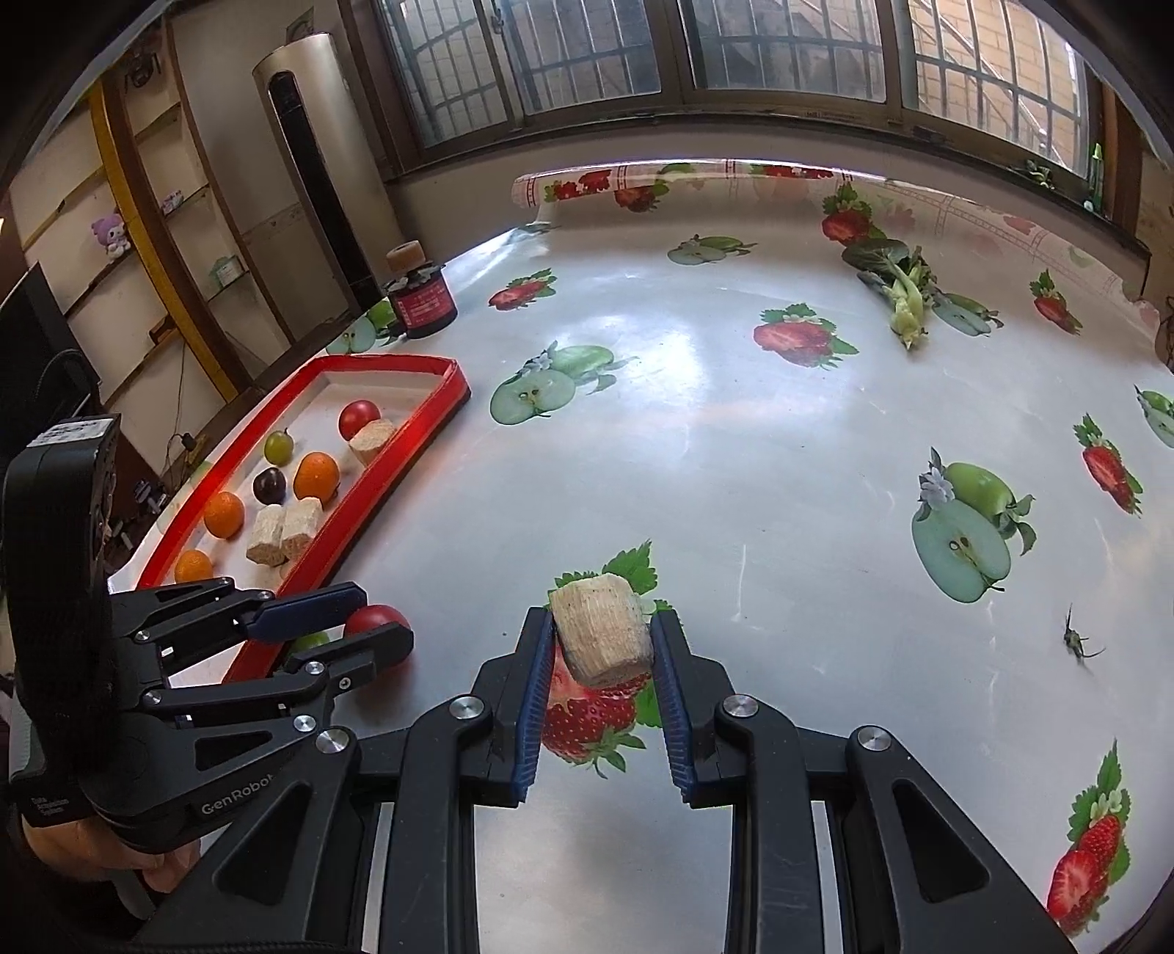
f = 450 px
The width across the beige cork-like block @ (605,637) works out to 22 mm.
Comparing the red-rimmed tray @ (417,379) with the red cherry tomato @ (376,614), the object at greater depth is the red-rimmed tray.
